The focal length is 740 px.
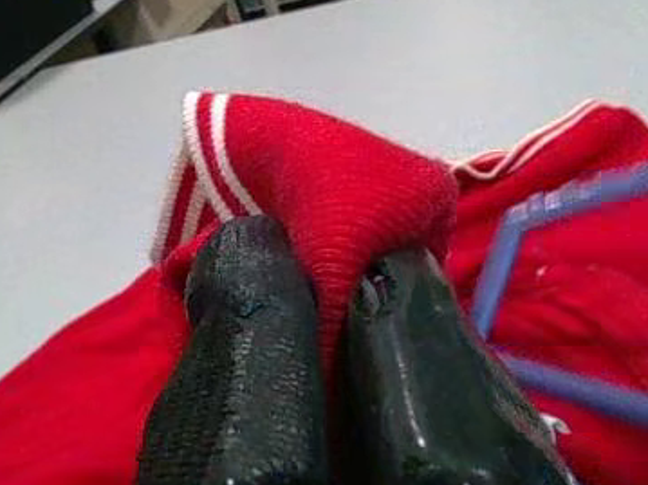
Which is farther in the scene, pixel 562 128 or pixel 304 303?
pixel 562 128

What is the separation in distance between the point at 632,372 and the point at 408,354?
6.23 inches

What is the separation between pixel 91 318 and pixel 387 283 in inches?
10.69

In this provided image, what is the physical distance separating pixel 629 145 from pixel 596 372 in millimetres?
161

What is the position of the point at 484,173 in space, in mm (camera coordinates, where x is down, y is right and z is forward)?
(-31, 71, 328)

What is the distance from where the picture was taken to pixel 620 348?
207 mm

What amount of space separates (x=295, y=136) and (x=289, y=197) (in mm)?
13

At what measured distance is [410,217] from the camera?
8.1 cm

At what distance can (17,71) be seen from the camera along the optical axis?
35.09 inches

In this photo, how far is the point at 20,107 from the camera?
760 millimetres

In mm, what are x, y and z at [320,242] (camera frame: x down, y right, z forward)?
(0, 0, 76)

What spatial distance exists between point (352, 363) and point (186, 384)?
0.052ft

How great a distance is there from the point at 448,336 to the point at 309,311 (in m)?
0.01

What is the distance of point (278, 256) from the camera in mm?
75

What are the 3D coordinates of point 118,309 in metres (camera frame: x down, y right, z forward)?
(0.031, -0.093, 0.320)

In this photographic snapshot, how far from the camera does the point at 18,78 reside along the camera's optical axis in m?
0.86

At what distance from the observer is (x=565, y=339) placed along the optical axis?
0.21m

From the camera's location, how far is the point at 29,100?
2.548 ft

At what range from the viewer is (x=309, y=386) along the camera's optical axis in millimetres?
63
